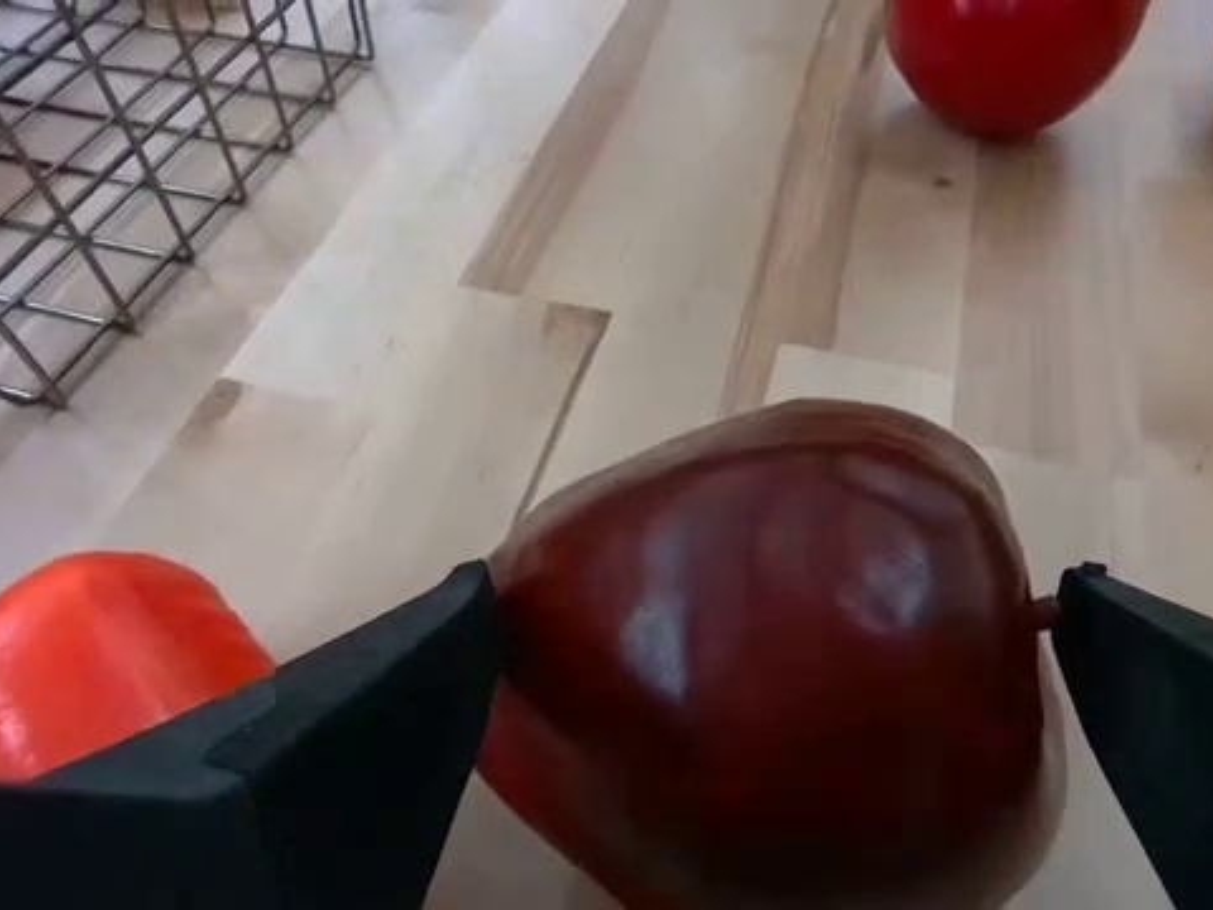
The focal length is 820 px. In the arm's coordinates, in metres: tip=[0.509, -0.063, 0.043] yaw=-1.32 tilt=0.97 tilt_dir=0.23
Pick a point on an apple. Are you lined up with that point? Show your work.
Apple: at (774, 663)
Spot straight below the gripper: (782, 605)
Gap right in the image ≈ -0.003 m
Gap up in the image ≈ -0.014 m
Image right, in the arm's axes = (cos(yaw), sin(yaw)) = (cos(-1.32), sin(-1.32)) = (0.248, -0.969)
Image up, in the arm's axes = (-sin(yaw), cos(yaw)) = (0.969, 0.248)
Move = gap right * image right + gap up * image up = -0.003 * (0.248, -0.969) + (-0.014) * (0.969, 0.248) = (-0.014, -0.001) m
New position = tip + move = (0.509, -0.063) + (-0.014, -0.001) = (0.495, -0.064) m
Distance to move = sqrt((-0.014)^2 + (-0.001)^2) = 0.014 m
Lined up (within 0.02 m)? 0.014 < 0.02, so yes
